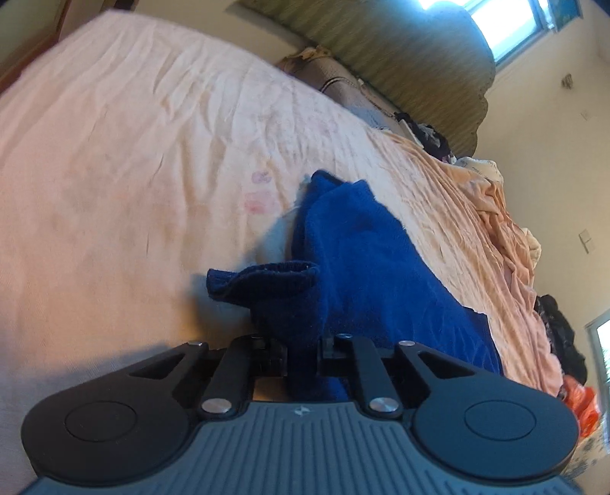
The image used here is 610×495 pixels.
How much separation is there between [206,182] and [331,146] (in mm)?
221

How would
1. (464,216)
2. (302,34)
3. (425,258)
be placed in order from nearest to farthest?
(425,258), (464,216), (302,34)

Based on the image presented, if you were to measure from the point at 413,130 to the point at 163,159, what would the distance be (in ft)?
4.10

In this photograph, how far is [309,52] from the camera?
1004 mm

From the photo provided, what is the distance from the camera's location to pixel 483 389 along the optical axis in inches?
2.23

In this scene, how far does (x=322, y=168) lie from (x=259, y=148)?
0.09 m

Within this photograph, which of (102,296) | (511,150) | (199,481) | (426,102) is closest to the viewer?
(199,481)

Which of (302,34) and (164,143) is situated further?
(302,34)

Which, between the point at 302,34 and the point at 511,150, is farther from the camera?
the point at 511,150

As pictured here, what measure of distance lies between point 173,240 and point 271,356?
0.283ft

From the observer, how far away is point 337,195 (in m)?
0.24

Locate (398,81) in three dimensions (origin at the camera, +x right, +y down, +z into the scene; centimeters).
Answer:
(53.8, -94.7, 130.9)

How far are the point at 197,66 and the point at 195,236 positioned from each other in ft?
0.76

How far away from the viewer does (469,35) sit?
3.404 ft

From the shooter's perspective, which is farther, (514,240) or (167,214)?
(514,240)

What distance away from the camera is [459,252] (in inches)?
20.31

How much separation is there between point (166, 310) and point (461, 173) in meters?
0.99

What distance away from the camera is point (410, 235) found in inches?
14.51

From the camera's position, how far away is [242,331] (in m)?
0.14

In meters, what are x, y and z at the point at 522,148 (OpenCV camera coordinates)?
(1.875, -0.882, 1.757)

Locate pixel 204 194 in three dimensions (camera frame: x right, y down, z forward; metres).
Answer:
(-0.061, -0.038, 0.173)

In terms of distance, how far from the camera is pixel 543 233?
5.242 ft

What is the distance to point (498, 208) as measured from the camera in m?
0.83
